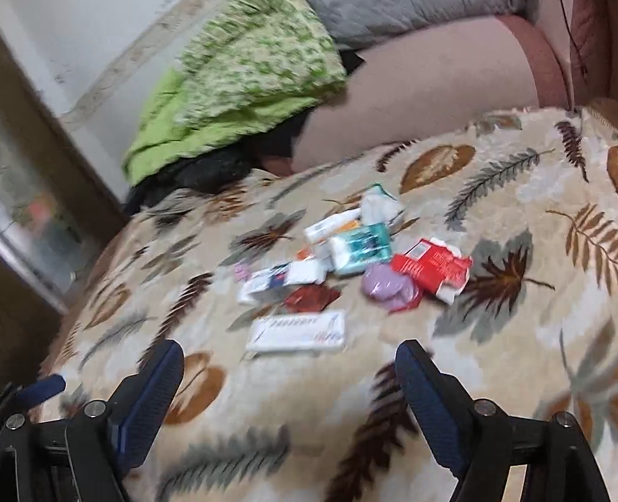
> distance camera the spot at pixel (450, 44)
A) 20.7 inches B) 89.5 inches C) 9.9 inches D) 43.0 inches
A) 20.7 inches
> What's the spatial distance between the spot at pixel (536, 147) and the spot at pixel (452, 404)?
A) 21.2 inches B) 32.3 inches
A) 21.2 inches
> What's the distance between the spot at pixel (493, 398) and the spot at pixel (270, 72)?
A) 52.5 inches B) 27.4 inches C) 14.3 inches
B) 27.4 inches
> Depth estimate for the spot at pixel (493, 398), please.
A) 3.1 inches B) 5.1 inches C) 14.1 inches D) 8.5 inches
D) 8.5 inches
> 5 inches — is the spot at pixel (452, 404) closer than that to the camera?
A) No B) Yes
B) Yes
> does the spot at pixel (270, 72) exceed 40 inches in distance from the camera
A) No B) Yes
A) No
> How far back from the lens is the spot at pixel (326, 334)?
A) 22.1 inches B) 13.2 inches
B) 13.2 inches
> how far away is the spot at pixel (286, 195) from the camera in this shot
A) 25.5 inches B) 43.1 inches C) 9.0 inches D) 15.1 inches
A) 25.5 inches
